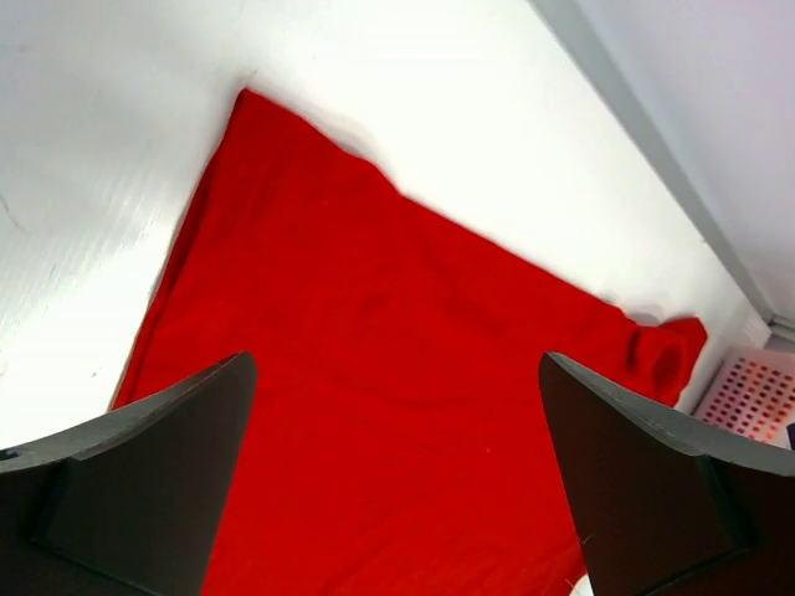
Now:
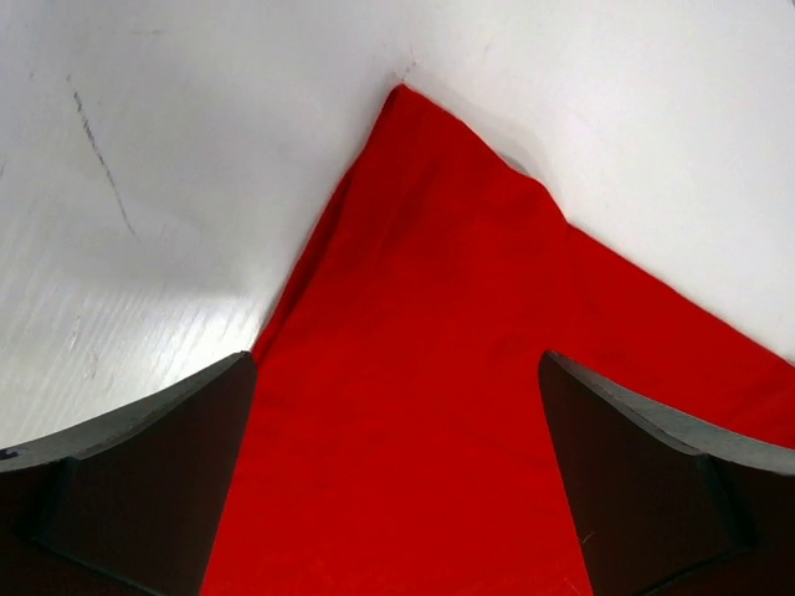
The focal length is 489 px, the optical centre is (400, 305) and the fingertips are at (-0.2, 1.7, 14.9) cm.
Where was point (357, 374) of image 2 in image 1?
[242, 336]
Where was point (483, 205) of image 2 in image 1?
[328, 183]
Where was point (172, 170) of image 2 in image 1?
[50, 166]
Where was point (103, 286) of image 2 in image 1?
out of view
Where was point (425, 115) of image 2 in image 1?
[268, 113]
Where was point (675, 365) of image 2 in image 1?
[514, 310]
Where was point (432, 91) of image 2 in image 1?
[272, 93]
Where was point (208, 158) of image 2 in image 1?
[84, 155]
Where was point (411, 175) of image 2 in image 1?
[264, 162]
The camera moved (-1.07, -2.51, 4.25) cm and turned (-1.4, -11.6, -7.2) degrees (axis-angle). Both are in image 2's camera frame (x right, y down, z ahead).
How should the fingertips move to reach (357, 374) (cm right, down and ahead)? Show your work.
Match in image 1: (242, 336)
Lens distortion: small
Corrected for the turn = (242, 336) rotated by (1.4, 11.6, 7.2) degrees = (344, 310)
Shift in y = 310 - 374 = -64 px
Pixels from centre = 310 - 305 = 5 px
Depth = (focal length · move down - pixels from centre · move ahead) / shift = (489 · (-2.51) - 5 · 4.25) / (-64) = (-1227.39 - 21.25) / (-64) = -1248.64 / (-64) = 19.5 cm
Right of the camera = (x - centre x) · depth / focal length = (357 - 400) · 19.5 / 489 = -1.7 cm
Down from the camera = (y - centre y) · depth / focal length = (374 - 305) · 19.5 / 489 = 2.8 cm
Offset = (right, down, depth) - fingertips = (-1.7, 2.8, 19.5) - (-0.2, 1.7, 14.9) = (-1.5, 1.1, 4.6) cm
Would the fingertips close on that exact spot? no
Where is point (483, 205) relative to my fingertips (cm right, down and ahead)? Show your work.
Match in image 1: (328, 183)
Lens distortion: small
Corrected for the turn = (328, 183) rotated by (1.4, 11.6, 7.2) degrees = (444, 169)
Shift in x = 444 - 483 = -39 px
Pixels from centre = 444 - 400 = 44 px
Depth = (focal length · move right - pixels from centre · move ahead) / shift = (489 · (-1.07) - 44 · 4.25) / (-39) = (-523.23 - 187) / (-39) = -710.23 / (-39) = 18.2 cm
Right of the camera = (x - centre x) · depth / focal length = (483 - 400) · 18.2 / 489 = 3.1 cm
Down from the camera = (y - centre y) · depth / focal length = (205 - 305) · 18.2 / 489 = -3.7 cm
Offset = (right, down, depth) - fingertips = (3.1, -3.7, 18.2) - (-0.2, 1.7, 14.9) = (3.3, -5.4, 3.3) cm
Would the fingertips close on that exact spot? no
